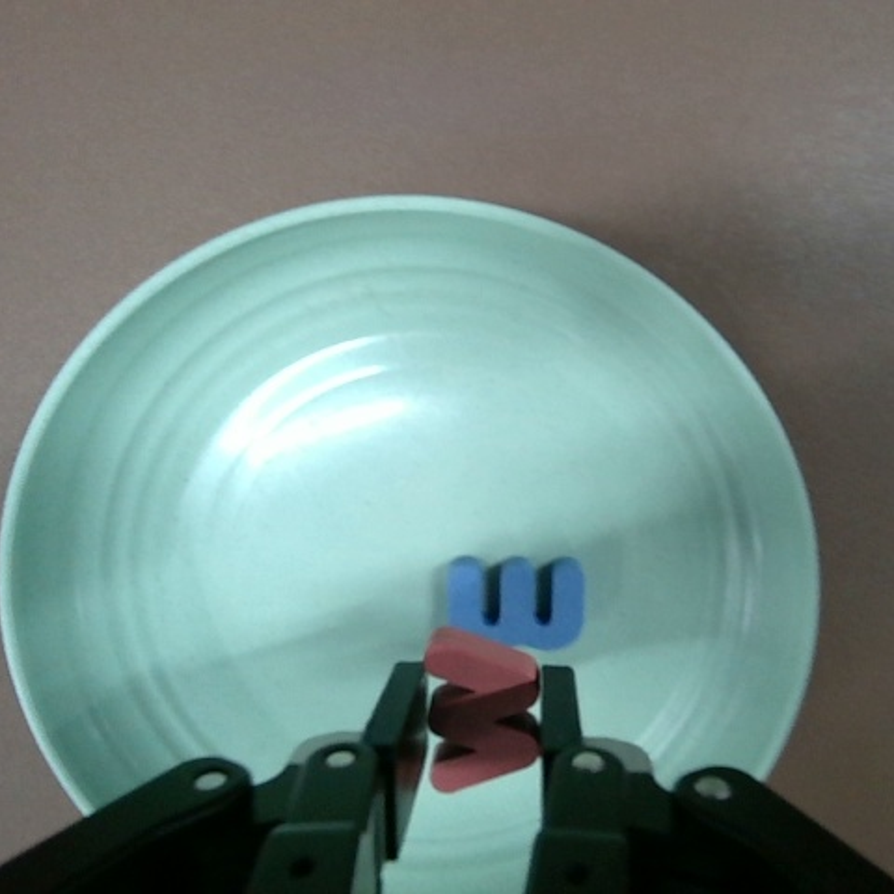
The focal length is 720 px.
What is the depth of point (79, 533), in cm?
18.2
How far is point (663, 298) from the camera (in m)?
0.165
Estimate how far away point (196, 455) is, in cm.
19.0
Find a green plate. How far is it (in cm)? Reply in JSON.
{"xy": [362, 392], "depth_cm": 19.0}
